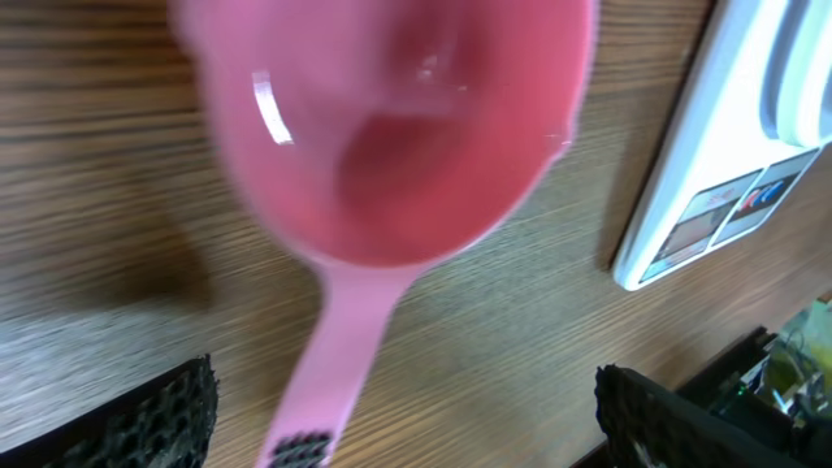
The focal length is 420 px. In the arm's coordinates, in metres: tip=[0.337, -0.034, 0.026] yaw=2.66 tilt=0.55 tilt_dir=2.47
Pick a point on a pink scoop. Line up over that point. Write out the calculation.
Pink scoop: pixel (394, 105)
Spot straight below the gripper: (341, 285)
Error right in the picture ~ 0.017 m
Error up in the picture ~ 0.052 m
Picture right, in the arm's axes = (cos(yaw), sin(yaw)) = (cos(2.66), sin(2.66)) = (-0.886, 0.463)
Picture up, in the arm's axes = (-sin(yaw), cos(yaw)) = (-0.463, -0.886)
Move = error right * picture right + error up * picture up = 0.017 * (-0.886, 0.463) + 0.052 * (-0.463, -0.886) = (-0.039, -0.038) m
Goal = tip + move = (0.337, -0.034) + (-0.039, -0.038) = (0.298, -0.072) m
Distance to move = sqrt((-0.039)**2 + (-0.038)**2) = 0.054 m
Lined up before the move (within 0.02 m)? 0.054 >= 0.02, so no
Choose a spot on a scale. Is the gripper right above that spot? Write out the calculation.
Scale: pixel (749, 131)
Spot straight below the gripper: (341, 285)
Error right in the picture ~ 0.177 m
Error up in the picture ~ 0.025 m
Picture right, in the arm's axes = (cos(yaw), sin(yaw)) = (cos(2.66), sin(2.66)) = (-0.886, 0.463)
Picture up, in the arm's axes = (-sin(yaw), cos(yaw)) = (-0.463, -0.886)
Move = error right * picture right + error up * picture up = 0.177 * (-0.886, 0.463) + 0.025 * (-0.463, -0.886) = (-0.168, 0.060) m
Goal = tip + move = (0.337, -0.034) + (-0.168, 0.060) = (0.169, 0.026) m
Distance to move = sqrt((-0.168)**2 + 0.060**2) = 0.178 m
Lined up (within 0.02 m)? 0.178 >= 0.02, so no
